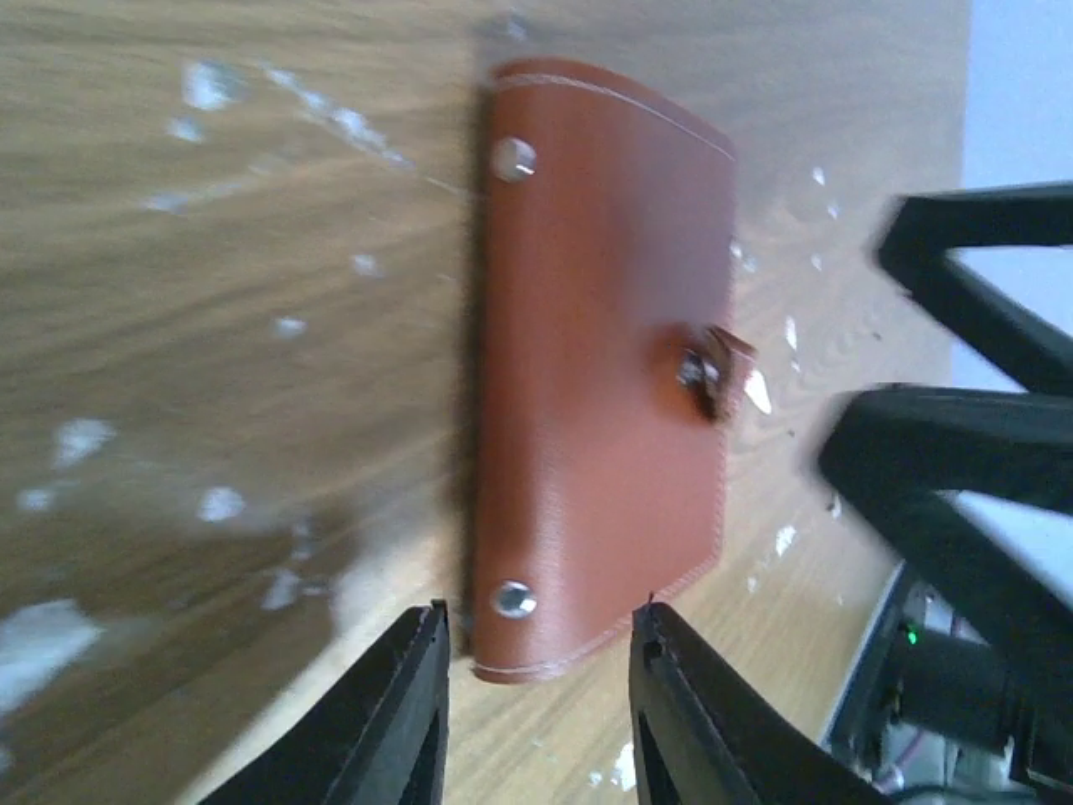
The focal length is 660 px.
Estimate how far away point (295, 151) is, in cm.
8.6
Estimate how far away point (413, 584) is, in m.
0.110
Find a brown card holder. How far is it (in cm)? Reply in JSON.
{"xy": [612, 364], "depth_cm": 12.6}
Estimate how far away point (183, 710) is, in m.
0.082
